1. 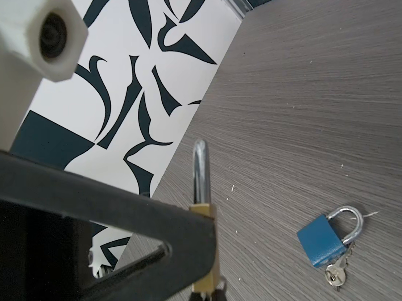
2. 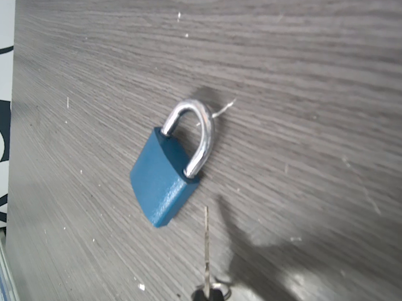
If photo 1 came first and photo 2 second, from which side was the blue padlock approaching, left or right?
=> right
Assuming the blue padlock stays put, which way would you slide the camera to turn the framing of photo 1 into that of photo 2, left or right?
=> right
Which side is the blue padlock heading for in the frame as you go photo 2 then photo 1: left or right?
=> right
